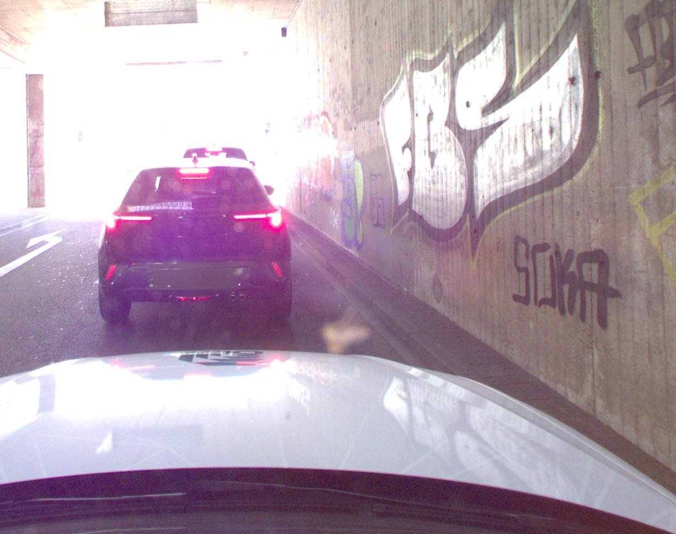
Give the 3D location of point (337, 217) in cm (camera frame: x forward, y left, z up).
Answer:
(872, 5, 82)

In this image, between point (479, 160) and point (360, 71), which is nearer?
point (479, 160)

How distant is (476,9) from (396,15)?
1758 millimetres

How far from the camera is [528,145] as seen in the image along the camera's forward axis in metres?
3.62

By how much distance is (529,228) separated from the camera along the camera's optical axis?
12.3 feet

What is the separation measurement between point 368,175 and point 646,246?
4.31 metres

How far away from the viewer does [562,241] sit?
3438 millimetres

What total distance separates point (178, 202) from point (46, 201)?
1224 cm

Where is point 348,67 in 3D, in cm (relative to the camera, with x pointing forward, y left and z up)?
(741, -16, 287)

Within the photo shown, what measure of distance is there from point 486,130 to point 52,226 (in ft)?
32.5

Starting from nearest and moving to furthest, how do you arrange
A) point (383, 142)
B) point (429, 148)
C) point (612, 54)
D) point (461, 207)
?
1. point (612, 54)
2. point (461, 207)
3. point (429, 148)
4. point (383, 142)

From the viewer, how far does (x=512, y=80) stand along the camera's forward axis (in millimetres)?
3678

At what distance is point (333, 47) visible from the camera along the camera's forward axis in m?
8.23

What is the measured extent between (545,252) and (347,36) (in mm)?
5078

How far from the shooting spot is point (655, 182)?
2764 mm

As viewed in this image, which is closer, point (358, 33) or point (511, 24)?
point (511, 24)

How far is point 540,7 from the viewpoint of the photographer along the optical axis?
331cm

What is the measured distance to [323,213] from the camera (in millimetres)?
9769

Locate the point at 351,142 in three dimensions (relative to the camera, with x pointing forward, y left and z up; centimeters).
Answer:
(756, -18, 178)

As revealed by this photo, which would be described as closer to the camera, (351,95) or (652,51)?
(652,51)

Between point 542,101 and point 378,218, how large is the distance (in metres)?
3.36

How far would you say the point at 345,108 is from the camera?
25.3 ft

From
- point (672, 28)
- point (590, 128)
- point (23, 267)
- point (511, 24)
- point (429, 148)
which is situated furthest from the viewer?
point (23, 267)
